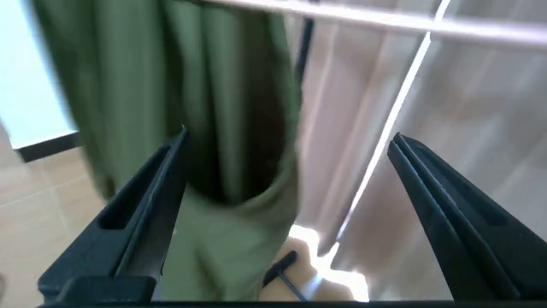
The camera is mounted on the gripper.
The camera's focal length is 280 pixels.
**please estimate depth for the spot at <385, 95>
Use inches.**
25.5 inches

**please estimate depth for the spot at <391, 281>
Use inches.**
36.3 inches

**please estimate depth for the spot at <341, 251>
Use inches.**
40.4 inches

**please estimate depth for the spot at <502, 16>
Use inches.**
17.9 inches

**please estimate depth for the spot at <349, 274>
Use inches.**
41.1 inches

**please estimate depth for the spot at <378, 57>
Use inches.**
24.4 inches

